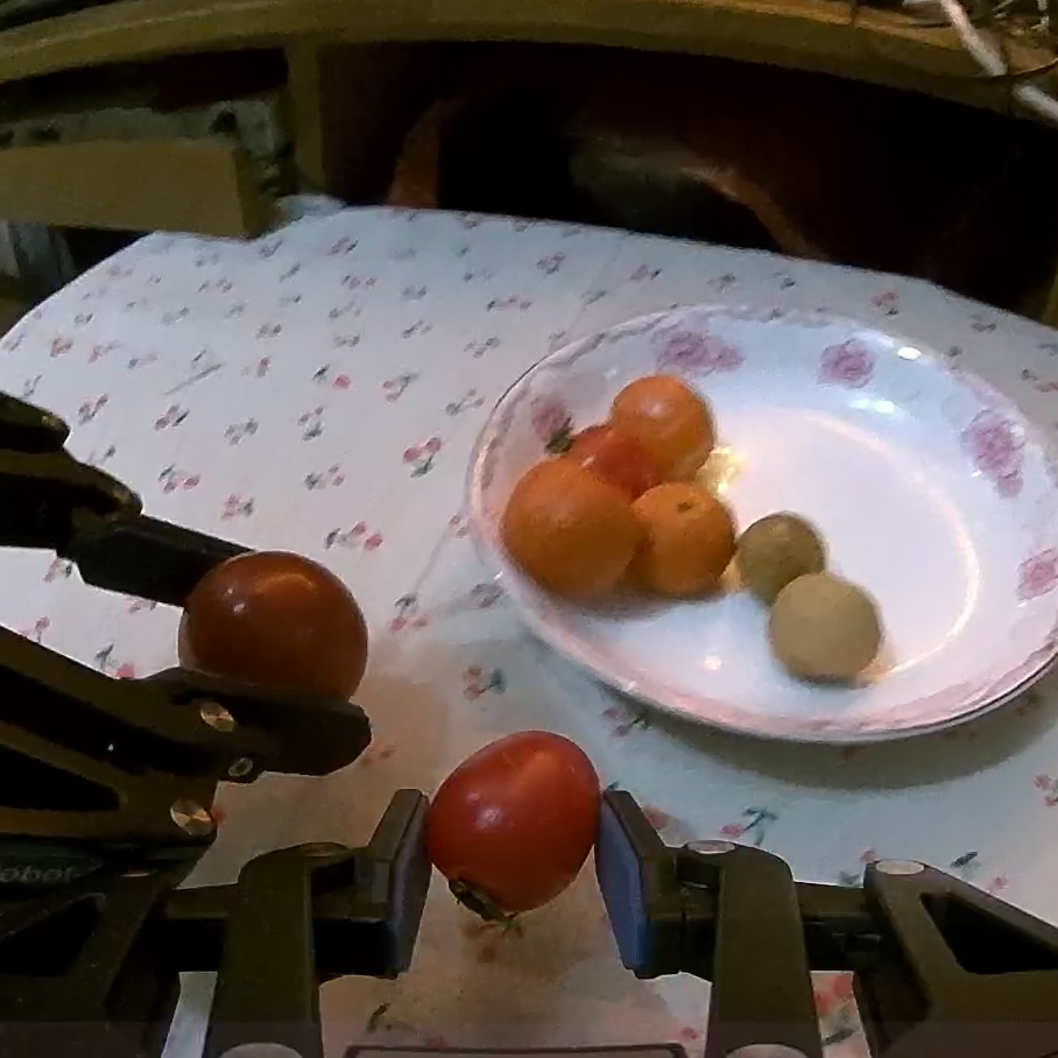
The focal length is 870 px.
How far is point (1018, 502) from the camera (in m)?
0.23
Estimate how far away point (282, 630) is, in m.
0.17
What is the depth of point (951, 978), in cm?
6.1
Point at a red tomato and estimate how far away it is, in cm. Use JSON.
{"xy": [512, 817], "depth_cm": 13.7}
